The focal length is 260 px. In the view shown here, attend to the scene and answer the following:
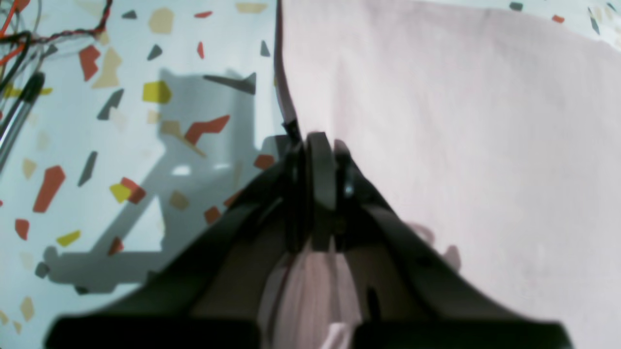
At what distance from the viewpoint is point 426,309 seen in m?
0.05

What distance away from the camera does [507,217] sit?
0.519ft

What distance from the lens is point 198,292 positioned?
51 mm
